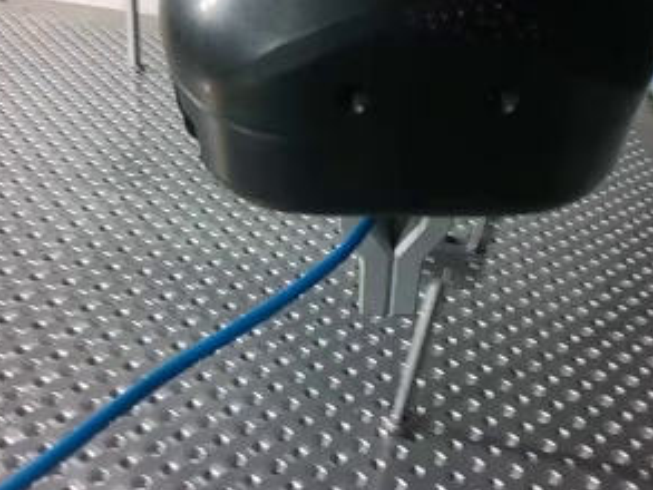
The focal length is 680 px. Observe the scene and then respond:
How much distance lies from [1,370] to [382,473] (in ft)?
0.678

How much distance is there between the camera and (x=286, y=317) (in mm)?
420

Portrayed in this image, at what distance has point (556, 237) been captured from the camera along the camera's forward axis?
52.7 cm

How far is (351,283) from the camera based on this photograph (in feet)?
1.483

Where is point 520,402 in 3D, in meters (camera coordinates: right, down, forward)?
(0.112, 0.091, 0.388)

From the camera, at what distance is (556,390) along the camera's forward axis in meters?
0.392

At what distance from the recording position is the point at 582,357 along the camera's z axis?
0.419 m

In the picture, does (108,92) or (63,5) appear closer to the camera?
(108,92)

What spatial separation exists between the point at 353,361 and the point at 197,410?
0.094 m

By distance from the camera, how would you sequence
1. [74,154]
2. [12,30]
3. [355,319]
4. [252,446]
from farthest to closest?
1. [12,30]
2. [74,154]
3. [355,319]
4. [252,446]

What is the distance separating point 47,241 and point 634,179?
1.642ft

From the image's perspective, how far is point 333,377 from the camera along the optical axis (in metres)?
0.382

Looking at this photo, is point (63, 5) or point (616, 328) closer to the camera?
point (616, 328)

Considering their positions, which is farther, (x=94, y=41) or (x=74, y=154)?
(x=94, y=41)

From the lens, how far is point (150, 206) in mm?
500

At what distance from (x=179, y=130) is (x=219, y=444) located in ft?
1.103

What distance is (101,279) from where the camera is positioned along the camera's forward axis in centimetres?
42.8

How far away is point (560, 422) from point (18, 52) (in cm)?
61.6

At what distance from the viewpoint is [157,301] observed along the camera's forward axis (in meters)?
0.417

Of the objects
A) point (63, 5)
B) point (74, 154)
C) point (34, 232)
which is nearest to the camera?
point (34, 232)

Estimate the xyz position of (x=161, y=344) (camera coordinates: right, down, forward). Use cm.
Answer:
(-9.4, 5.7, 38.8)

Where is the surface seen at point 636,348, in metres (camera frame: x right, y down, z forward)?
(0.200, 0.067, 0.434)

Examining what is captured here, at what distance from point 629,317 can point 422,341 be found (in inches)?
8.25
